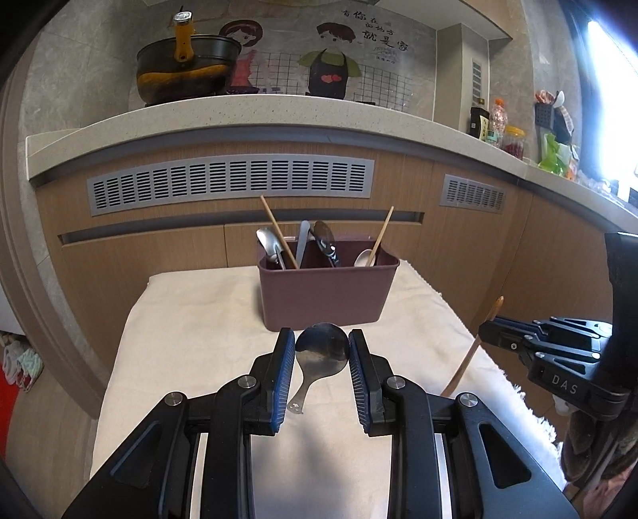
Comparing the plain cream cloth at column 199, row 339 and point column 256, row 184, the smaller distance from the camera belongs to the plain cream cloth at column 199, row 339.
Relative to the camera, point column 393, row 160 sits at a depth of 45.0 centimeters.
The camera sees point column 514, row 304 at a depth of 64.1 centimeters.
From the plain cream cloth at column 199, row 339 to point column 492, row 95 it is 139.1 centimeters.
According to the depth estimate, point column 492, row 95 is 70.3 centimeters from the camera.
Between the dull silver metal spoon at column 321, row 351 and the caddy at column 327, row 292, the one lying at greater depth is the caddy.
